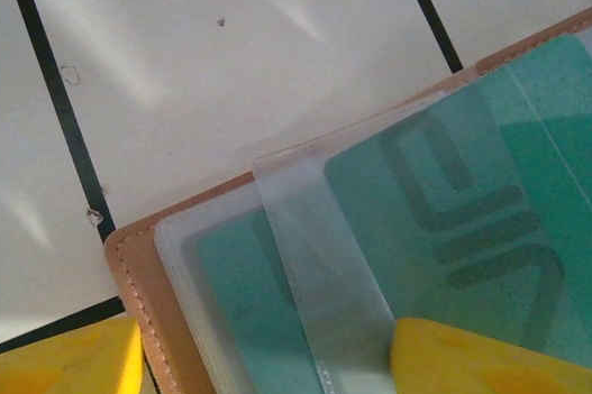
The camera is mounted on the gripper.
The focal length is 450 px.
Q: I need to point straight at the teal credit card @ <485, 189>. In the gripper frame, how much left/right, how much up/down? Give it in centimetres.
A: 5.0 cm right and 2.6 cm up
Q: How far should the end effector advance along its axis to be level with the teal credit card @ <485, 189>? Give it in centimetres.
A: ~2.0 cm
